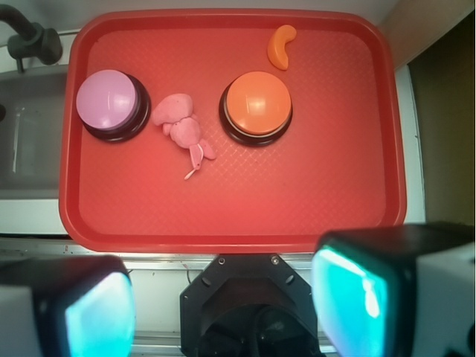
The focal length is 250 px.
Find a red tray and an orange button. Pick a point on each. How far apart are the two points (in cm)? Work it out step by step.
Red tray: at (238, 216), depth: about 28.6 cm
Orange button: at (257, 105), depth: about 26.6 cm
Difference across the image: about 12.4 cm
Depth difference = 28.6 - 26.6 = 2.0 cm
Distance = sqrt(difference across the image^2 + depth difference^2) = sqrt(12.4^2 + 2.0^2) = 12.6 cm
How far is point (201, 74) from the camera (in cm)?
30.1
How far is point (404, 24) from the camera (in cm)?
26.8
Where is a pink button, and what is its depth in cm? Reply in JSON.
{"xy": [108, 100], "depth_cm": 26.5}
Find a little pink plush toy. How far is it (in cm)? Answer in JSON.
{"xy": [182, 132], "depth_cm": 26.3}
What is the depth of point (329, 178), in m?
0.290
